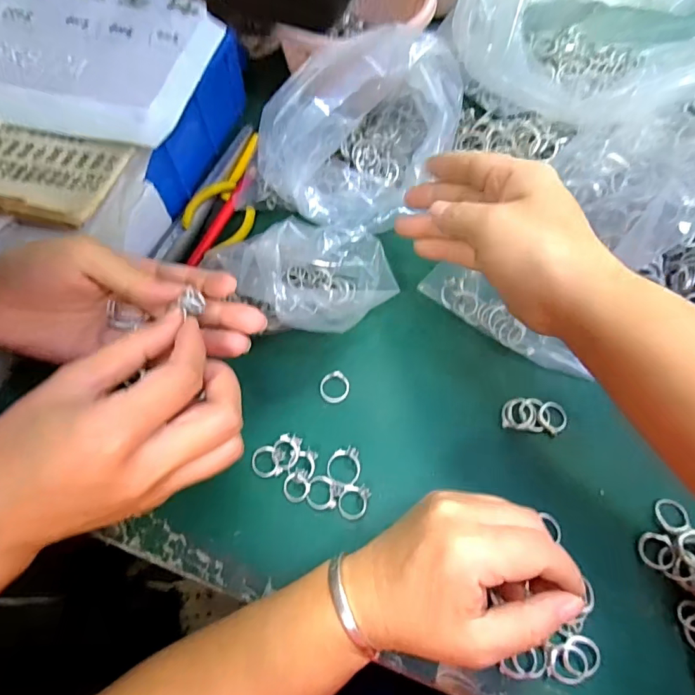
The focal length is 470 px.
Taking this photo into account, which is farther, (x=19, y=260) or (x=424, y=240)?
(x=424, y=240)

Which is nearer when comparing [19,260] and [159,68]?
[19,260]

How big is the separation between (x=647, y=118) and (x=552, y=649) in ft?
1.279

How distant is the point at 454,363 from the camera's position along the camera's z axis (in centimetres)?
36.3

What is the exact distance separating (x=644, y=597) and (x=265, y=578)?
0.234 meters

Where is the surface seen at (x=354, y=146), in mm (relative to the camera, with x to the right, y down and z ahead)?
(6, -176, 414)

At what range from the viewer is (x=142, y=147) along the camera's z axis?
0.323 meters

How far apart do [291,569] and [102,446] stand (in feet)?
0.553

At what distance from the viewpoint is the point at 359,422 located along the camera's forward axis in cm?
34.0

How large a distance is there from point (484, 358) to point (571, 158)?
0.546ft

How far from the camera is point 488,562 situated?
216mm

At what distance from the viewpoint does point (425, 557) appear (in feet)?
0.740

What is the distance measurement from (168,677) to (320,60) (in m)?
0.393

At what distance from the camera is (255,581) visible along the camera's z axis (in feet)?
0.976

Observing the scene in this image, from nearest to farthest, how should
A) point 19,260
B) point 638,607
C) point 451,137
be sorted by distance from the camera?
1. point 19,260
2. point 638,607
3. point 451,137

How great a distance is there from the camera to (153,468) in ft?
0.633

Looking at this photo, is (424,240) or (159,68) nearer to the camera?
(424,240)

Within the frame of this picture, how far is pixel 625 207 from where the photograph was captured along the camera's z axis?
345mm

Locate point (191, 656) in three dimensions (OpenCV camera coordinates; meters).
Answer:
(-0.084, 0.166, 0.255)

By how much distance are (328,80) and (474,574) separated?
1.068 feet

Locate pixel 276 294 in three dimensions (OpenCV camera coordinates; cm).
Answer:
(-4.4, -3.3, 29.7)

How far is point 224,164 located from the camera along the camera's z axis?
42.9 centimetres

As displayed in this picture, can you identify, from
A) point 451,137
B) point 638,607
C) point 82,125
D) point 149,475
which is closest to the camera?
point 149,475
